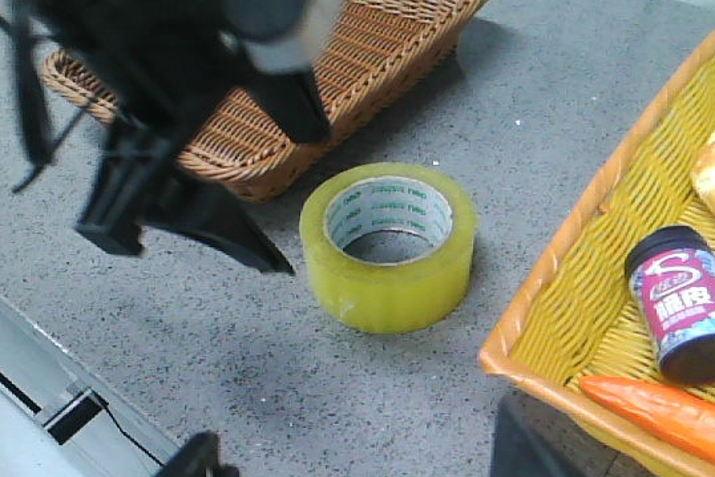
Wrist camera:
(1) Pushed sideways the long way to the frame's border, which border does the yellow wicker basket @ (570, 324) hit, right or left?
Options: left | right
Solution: left
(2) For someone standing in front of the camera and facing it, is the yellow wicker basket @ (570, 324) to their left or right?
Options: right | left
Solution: left
